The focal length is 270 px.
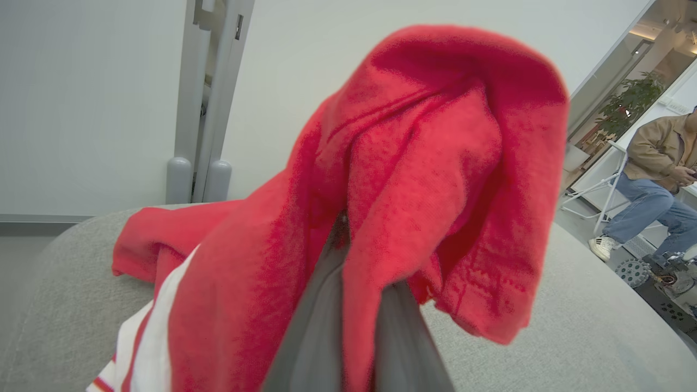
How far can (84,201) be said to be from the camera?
0.475m

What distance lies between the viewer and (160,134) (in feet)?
1.495

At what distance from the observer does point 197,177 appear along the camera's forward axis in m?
0.533

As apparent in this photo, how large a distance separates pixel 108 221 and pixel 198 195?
0.322 m

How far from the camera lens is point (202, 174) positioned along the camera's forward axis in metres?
0.534

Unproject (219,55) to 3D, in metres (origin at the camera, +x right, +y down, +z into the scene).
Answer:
(-0.202, -0.220, 0.415)

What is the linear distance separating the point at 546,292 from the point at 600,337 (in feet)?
0.330

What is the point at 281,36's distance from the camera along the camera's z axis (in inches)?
16.86

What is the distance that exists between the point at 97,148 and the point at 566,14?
3.382ft

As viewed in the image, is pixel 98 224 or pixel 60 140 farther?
pixel 60 140

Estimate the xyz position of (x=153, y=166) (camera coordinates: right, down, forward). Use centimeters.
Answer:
(-35.8, -5.2, 48.6)

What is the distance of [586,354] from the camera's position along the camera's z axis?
0.341 meters

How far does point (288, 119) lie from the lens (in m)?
0.533

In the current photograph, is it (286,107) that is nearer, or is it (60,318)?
(60,318)

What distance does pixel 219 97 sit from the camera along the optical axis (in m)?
0.456

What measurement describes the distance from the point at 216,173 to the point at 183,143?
83mm

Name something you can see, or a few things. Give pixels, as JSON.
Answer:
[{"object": "clothing", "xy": [425, 179]}]

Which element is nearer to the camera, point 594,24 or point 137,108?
point 137,108
